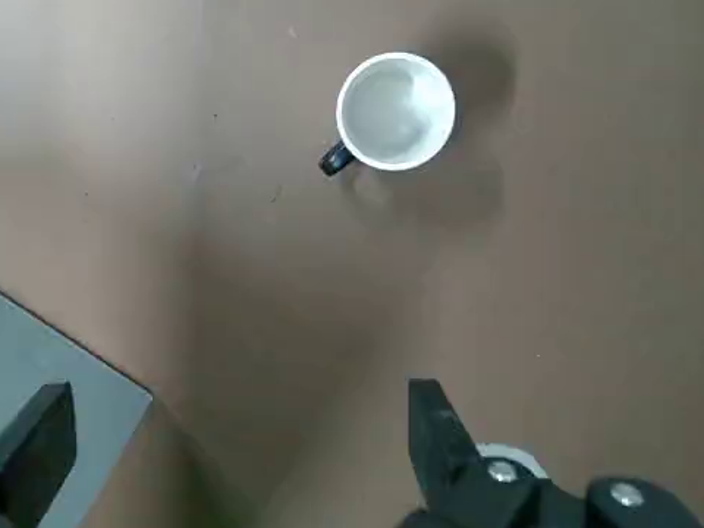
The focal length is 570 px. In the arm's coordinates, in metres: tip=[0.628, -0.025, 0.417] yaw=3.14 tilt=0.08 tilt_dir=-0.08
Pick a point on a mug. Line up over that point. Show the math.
Mug: at (393, 112)
Going straight down, the gripper lands at: (304, 197)
Offset right in the picture ~ 0.086 m
Offset up in the picture ~ 0.083 m
Picture right, in the arm's axes = (cos(yaw), sin(yaw)) = (cos(3.14), sin(3.14)) = (-1.000, 0.002)
Picture up, in the arm's axes = (-sin(yaw), cos(yaw)) = (-0.002, -1.000)
Move = offset right * picture right + offset up * picture up = 0.086 * (-1.000, 0.002) + 0.083 * (-0.002, -1.000) = (-0.086, -0.083) m
Target = tip + move = (0.628, -0.025) + (-0.086, -0.083) = (0.542, -0.108) m
Length of the move = sqrt((-0.086)**2 + (-0.083)**2) = 0.120 m
Lined up to begin with (within 0.02 m)? 0.120 >= 0.02, so no
